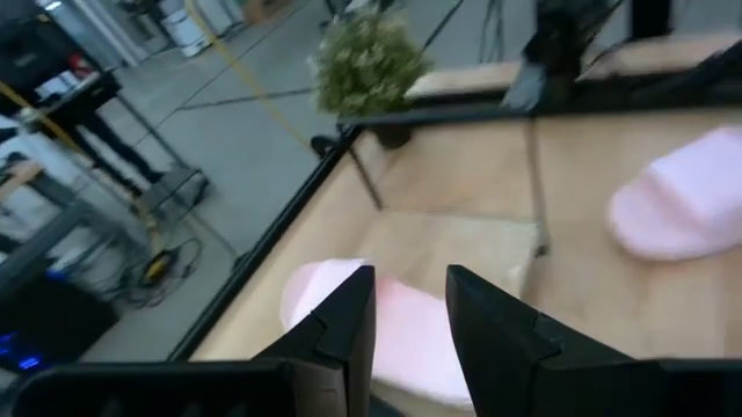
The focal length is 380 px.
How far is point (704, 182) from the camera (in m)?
0.325
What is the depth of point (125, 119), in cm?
338.1
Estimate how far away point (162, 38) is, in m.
5.675
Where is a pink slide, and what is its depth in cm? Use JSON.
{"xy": [676, 209], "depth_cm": 34.0}
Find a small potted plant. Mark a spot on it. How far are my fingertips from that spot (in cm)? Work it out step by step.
Where the fingertips would meet: pixel (409, 278), depth ~ 11.0 cm
Small potted plant: pixel (372, 63), depth ~ 51.6 cm
Forward = object depth - fingertip depth = 51.6 - 11.0 = 40.6 cm
Right of the fingertips ~ -1.2 cm
Down from the fingertips ~ -22.5 cm
Total distance = sqrt(forward**2 + right**2 + down**2) = sqrt(40.6**2 + (-1.2)**2 + (-22.5)**2) = 46.4 cm
